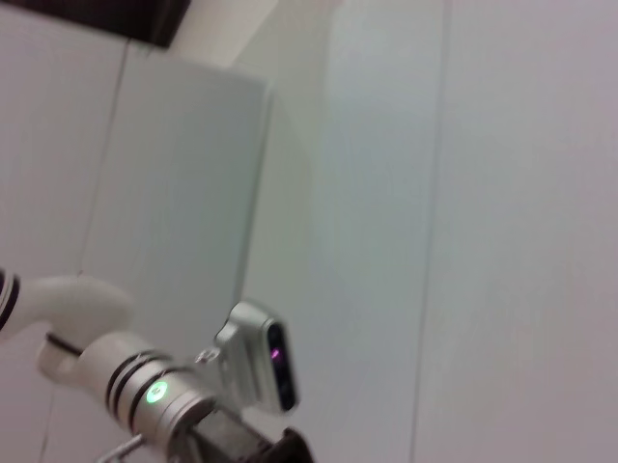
which one closer to camera, the point at (519, 150) or the point at (284, 89)? -> point at (519, 150)
Let me know the depth of the point at (417, 430). Measure in mm. Number only. -> 645
How far away from the viewer does the point at (147, 227) sit, in mm? Number only. -> 1399
